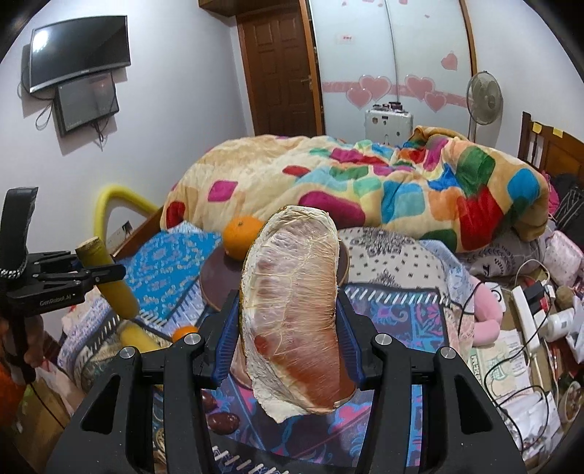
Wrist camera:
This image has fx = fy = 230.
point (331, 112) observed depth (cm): 175.6
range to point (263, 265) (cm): 11.1
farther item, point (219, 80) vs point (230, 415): point (219, 80)
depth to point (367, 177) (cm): 59.1
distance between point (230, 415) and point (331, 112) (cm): 212.3
